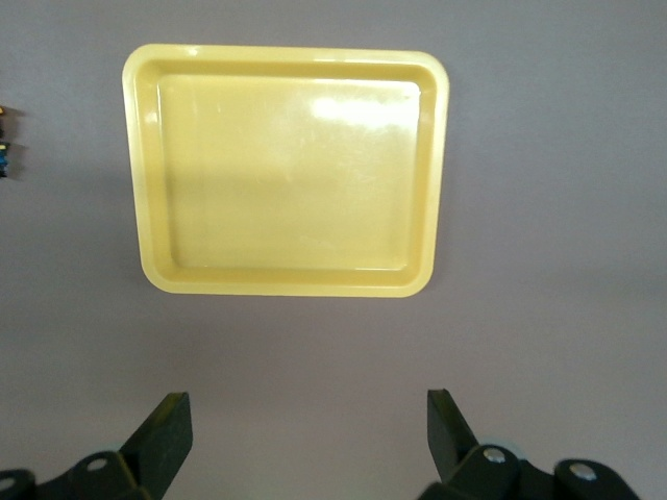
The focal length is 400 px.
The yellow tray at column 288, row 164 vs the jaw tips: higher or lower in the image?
The yellow tray at column 288, row 164 is higher in the image.
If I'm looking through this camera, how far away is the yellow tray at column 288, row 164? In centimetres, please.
Roughly 45.5 cm.
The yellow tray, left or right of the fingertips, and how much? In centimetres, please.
4.0 cm left, more or less.
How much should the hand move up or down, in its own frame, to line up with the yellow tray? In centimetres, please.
You need 12.4 cm up.
